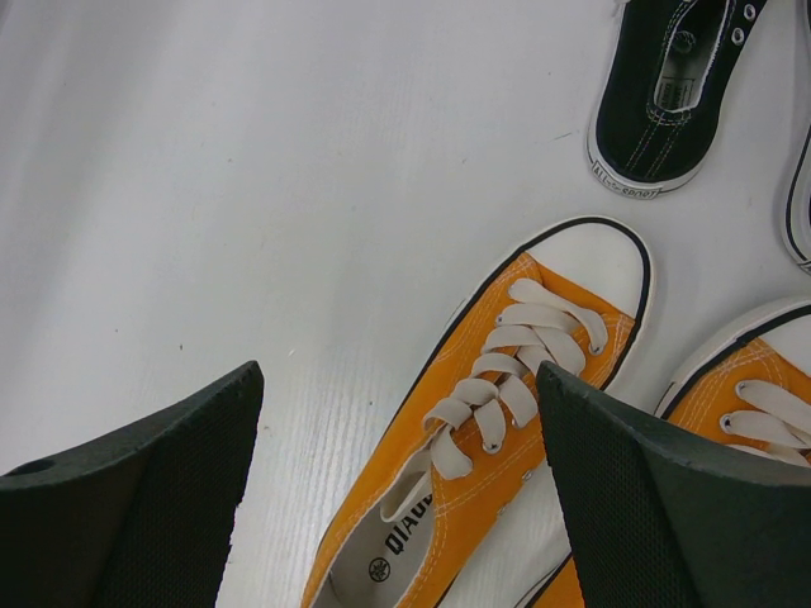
Viewed upside down, would the black canvas sneaker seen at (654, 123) look higher in the photo than the orange shoe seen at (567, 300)?
Answer:
no
Does the right side of the frame lie nearer to the black canvas sneaker than the left side does?
Answer:
yes
If the photo were read like a map with north at the top, which of the black canvas sneaker or the orange shoe would be further south?
Answer:
the orange shoe
